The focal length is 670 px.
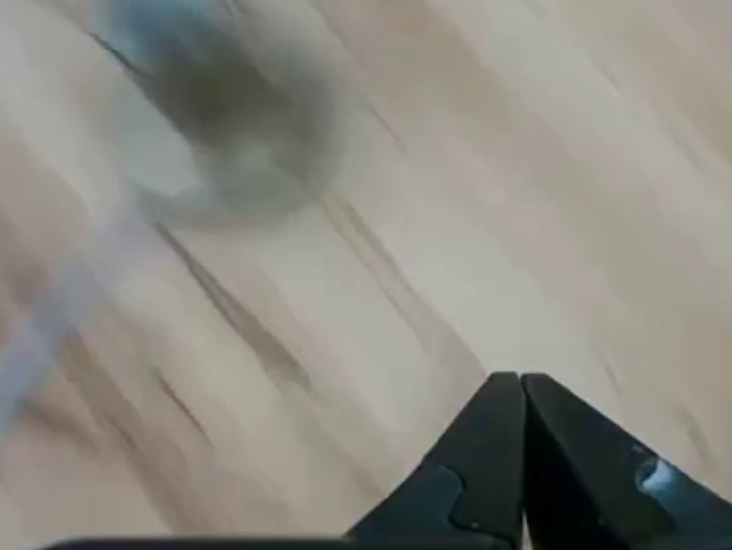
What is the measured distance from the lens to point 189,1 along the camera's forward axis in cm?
30.9

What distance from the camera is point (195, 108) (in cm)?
29.6

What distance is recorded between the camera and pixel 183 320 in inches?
10.81

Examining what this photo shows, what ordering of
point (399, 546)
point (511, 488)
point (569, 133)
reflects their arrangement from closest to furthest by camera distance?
1. point (399, 546)
2. point (511, 488)
3. point (569, 133)

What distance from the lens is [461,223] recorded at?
0.272 m

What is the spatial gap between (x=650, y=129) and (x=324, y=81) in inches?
5.59

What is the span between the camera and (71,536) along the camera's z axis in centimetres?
26.0

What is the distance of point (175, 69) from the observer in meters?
0.301

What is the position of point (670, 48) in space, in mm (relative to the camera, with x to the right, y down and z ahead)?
(135, -101, 280)

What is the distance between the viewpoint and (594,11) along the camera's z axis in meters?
0.288

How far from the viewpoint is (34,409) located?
0.272m

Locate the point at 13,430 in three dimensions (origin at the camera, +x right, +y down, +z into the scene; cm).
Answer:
(-13.2, 5.9, 27.1)

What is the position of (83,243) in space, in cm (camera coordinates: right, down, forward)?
(-11.3, -1.3, 28.7)

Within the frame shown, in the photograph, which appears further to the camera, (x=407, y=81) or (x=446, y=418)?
(x=407, y=81)

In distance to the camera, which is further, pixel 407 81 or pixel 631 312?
pixel 407 81

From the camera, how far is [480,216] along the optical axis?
0.271m

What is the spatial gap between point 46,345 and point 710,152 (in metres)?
0.281

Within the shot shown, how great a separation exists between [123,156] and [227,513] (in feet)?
0.498

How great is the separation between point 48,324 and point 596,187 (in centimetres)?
22.7

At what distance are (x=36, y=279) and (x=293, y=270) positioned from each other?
103 millimetres

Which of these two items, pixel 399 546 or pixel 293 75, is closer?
pixel 399 546

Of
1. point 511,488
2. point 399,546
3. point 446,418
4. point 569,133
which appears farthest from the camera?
point 569,133

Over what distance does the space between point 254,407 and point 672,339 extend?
166 mm
